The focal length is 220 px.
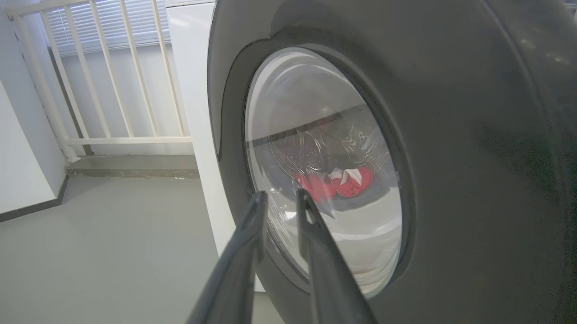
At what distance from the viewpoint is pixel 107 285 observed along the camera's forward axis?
66.4 cm

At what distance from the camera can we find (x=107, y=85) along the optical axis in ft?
3.752

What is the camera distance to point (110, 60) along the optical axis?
1085 mm

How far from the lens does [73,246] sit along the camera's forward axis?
0.830 meters

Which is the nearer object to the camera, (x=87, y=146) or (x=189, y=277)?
(x=189, y=277)

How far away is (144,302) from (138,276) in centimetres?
11.6

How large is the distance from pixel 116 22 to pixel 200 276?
1.182 m

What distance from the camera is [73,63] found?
108.2 centimetres

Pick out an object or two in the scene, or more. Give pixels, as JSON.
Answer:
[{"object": "washing machine door", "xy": [450, 157]}]

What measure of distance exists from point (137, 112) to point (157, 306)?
1018 mm

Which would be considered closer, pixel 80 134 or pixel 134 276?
pixel 134 276

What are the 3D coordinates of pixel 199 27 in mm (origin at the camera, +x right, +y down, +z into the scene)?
(-141, -209, 352)

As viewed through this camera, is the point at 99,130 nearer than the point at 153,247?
No

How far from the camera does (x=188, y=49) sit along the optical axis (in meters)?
0.365

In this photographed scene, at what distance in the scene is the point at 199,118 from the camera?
0.408 m

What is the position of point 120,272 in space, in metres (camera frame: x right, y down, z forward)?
(-0.553, 0.385, 0.710)

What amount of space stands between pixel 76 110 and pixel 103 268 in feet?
3.133

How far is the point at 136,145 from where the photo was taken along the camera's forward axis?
130.0 centimetres
